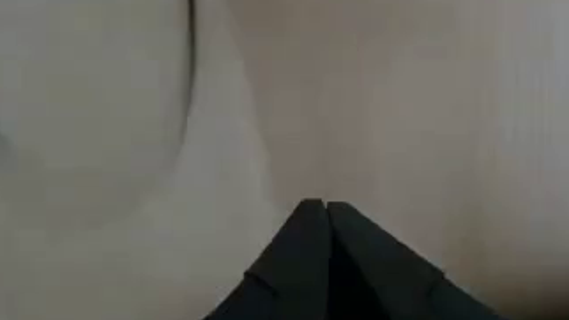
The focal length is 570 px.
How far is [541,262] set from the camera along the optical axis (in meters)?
0.267

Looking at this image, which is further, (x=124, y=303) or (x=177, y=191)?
(x=124, y=303)

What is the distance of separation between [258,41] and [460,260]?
0.136 metres

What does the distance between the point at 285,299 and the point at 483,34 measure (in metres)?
0.181

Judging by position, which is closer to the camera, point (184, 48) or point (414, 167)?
point (184, 48)

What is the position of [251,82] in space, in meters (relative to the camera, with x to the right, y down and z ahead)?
(-0.013, -0.030, 0.220)

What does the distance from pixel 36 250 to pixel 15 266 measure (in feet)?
0.042

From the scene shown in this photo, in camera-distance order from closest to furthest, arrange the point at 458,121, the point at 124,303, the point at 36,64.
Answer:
the point at 36,64, the point at 458,121, the point at 124,303

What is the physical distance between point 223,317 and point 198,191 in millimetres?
176

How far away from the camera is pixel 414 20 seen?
0.704 ft

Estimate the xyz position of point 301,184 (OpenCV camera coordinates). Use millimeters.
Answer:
(7, 10, 240)

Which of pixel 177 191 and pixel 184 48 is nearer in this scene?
pixel 184 48

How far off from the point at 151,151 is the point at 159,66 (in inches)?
1.39

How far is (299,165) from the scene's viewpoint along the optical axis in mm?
236

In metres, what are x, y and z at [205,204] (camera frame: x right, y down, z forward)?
(-0.033, 0.018, 0.240)

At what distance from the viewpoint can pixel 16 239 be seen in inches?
9.48

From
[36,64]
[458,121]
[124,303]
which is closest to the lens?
[36,64]

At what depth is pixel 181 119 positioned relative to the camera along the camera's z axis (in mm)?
224

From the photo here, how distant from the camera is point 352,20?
0.213 metres

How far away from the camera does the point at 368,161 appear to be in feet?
0.782

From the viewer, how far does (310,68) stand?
0.719 feet

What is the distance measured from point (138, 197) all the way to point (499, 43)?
15.6 centimetres

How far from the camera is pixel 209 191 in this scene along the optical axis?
238mm
